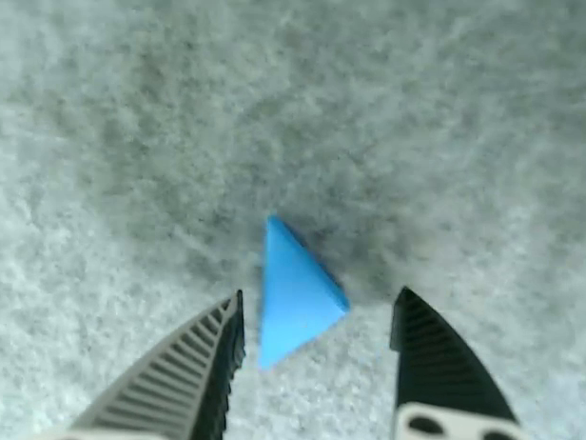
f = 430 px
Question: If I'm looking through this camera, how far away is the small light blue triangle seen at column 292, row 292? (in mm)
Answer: 123 millimetres

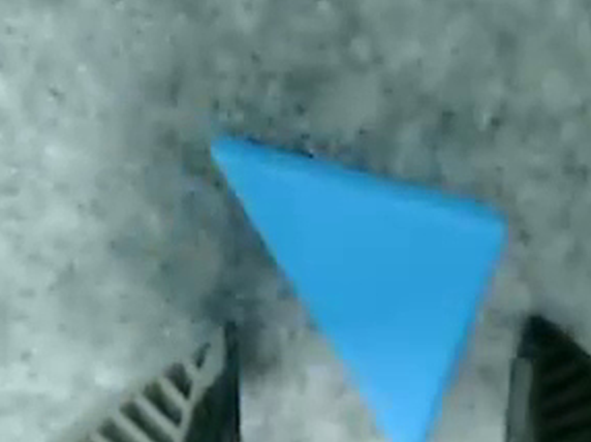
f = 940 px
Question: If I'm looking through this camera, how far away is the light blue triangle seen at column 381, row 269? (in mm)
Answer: 118 millimetres

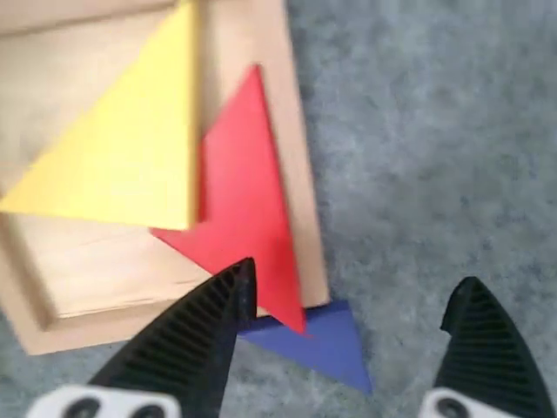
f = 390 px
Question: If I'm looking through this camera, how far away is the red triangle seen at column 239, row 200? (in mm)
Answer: 146 millimetres

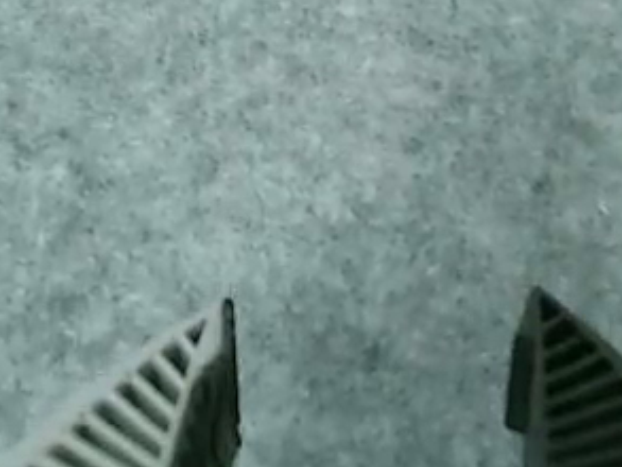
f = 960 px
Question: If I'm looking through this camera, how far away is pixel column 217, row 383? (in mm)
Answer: 121 millimetres

